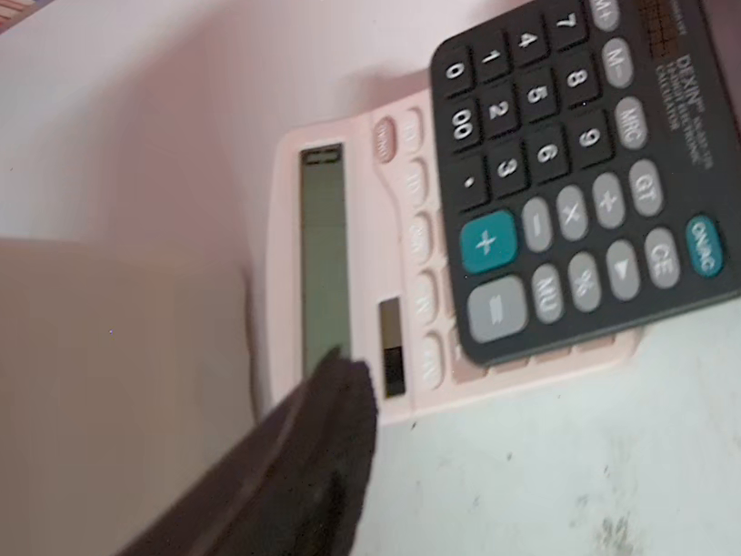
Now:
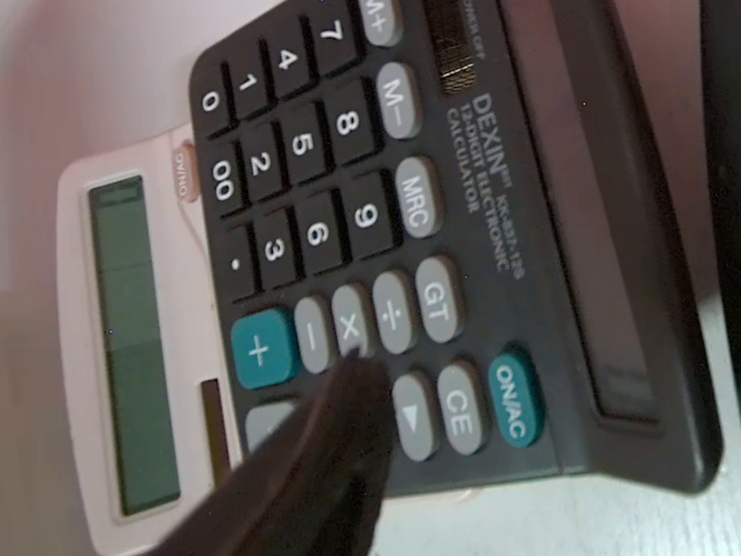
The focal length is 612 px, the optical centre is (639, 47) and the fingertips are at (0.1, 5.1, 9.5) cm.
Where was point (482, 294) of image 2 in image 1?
[677, 184]
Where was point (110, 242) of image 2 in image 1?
[311, 191]
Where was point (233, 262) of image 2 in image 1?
[466, 181]
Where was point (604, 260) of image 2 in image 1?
out of view
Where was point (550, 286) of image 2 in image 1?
[734, 168]
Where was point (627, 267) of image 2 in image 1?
out of view
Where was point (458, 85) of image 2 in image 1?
[663, 52]
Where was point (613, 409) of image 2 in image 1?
out of view
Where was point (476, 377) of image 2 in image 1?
[674, 235]
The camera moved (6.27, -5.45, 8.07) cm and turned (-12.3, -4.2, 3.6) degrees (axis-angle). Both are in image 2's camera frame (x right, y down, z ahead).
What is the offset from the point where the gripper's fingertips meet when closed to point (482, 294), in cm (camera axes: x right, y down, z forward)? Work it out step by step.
In image 1: (677, 184)
Lens distortion: small
Corrected for the turn = (677, 184) rotated by (12.3, 4.2, -3.6) degrees = (725, 47)
Parallax in y = 47 − 294 = -247 px
Pixels from centre = 47 − 47 = 0 px
Depth = (focal length × move down − pixels from centre × move ahead) / parallax = (612 × (-5.45) − 0 × 8.07) / (-247) = (-3335.4 − 0) / (-247) = -3335.4 / (-247) = 13.5 cm
Right of the camera ≈ -3.5 cm
Down from the camera ≈ 5.1 cm
From the fingertips = (right, down, depth) − fingertips = (-3.5, 5.1, 13.5) − (0.1, 5.1, 9.5) = (-3.6, 0.0, 4.0) cm
Between the fingers? no
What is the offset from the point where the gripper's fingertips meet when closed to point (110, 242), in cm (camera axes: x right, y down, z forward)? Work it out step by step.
In image 1: (311, 191)
Lens distortion: small
Corrected for the turn = (311, 191) rotated by (12.3, 4.2, -3.6) degrees = (380, 72)
Parallax in x = 380 − 110 = 270 px
Pixels from centre = 380 − 639 = -259 px
Depth = (focal length × move right − pixels from centre × move ahead) / parallax = (612 × 6.27 − (-259) × 8.07) / 270 = (3837.24 − (-2090.13)) / 270 = 5927.37 / 270 = 22.0 cm
Right of the camera ≈ -19.1 cm
Down from the camera ≈ 6.5 cm
From the fingertips = (right, down, depth) − fingertips = (-19.1, 6.5, 22.0) − (0.1, 5.1, 9.5) = (-19.2, 1.4, 12.5) cm
Between the fingers? no
